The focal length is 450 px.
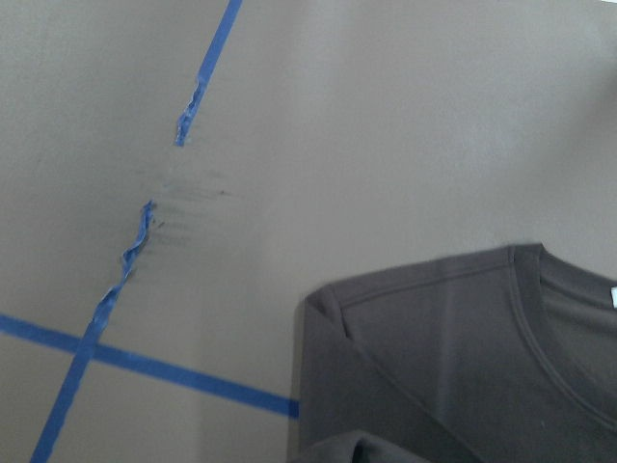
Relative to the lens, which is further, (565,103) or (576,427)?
(565,103)

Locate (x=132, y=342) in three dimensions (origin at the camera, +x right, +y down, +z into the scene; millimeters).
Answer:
(-108, 66, 274)

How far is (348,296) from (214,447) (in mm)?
121

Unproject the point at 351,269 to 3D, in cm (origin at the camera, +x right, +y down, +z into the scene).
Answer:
(2.9, 2.4, 30.4)

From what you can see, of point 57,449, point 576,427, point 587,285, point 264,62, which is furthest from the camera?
point 264,62

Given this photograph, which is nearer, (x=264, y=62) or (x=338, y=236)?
(x=338, y=236)

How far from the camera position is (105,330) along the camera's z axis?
0.275 meters

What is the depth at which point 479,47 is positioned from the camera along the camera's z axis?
37.8cm

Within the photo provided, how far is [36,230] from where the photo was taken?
0.947ft

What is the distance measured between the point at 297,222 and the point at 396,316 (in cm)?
9.2

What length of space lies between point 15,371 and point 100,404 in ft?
0.176

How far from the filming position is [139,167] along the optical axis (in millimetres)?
311

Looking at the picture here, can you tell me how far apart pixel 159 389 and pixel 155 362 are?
16 mm

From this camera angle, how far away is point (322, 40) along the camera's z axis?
362 mm

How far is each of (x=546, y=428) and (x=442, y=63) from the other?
280mm

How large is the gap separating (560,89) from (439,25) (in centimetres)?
11.4

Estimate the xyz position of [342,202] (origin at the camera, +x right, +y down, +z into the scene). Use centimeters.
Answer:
(2.4, -2.3, 31.9)

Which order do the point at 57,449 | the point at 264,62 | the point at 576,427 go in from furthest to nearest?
1. the point at 264,62
2. the point at 576,427
3. the point at 57,449

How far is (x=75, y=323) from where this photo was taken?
10.79 inches

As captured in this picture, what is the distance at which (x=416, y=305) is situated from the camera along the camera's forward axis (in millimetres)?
300

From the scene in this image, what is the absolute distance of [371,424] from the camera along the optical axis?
0.272m

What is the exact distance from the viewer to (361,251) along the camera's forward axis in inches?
12.16

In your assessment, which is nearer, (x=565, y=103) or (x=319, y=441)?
(x=319, y=441)
